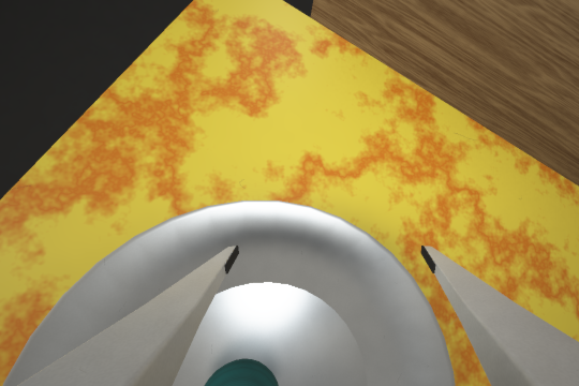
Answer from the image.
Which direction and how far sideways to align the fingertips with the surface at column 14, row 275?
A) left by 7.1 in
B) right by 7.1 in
A
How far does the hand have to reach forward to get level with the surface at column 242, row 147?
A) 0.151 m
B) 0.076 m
B
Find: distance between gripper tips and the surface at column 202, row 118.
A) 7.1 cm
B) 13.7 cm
B
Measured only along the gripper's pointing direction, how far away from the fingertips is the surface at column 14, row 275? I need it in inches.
0.3 in.
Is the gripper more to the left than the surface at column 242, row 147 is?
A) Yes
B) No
B
